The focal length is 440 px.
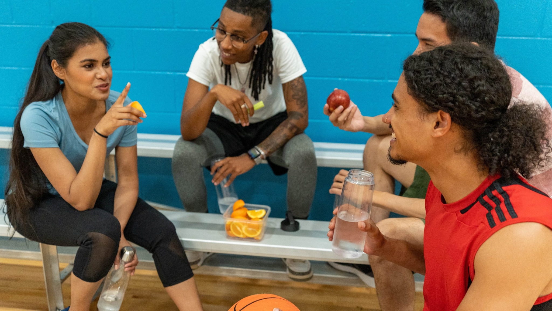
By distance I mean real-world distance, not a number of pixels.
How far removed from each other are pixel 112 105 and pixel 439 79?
108 cm

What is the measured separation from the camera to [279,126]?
2.02 meters

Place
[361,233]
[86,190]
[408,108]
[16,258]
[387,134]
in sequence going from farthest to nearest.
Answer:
[16,258] > [387,134] > [86,190] > [361,233] > [408,108]

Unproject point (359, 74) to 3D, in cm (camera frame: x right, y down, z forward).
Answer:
(44, -43, 233)

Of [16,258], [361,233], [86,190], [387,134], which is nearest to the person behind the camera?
[361,233]

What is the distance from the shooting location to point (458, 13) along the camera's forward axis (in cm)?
147

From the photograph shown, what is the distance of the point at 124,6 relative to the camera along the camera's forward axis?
233 cm

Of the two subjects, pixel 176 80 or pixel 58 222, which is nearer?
pixel 58 222

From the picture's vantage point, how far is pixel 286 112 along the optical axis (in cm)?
217

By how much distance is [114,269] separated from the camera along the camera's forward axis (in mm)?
1670

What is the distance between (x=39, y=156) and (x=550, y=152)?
62.6 inches

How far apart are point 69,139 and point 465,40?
4.67ft

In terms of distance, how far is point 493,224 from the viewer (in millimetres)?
861

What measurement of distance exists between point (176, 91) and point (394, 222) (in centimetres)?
151

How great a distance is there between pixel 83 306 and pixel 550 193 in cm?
156

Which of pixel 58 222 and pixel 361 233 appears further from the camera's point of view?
pixel 58 222

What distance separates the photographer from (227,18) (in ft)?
6.03

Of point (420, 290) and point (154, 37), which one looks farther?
point (154, 37)

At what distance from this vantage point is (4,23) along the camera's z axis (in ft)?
7.90

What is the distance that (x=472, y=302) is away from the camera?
85 cm

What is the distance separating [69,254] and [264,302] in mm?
1369

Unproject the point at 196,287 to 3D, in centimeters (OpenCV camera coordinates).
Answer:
(-29, 49, 161)

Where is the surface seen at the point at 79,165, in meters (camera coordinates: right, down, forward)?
(-0.75, 0.04, 1.66)
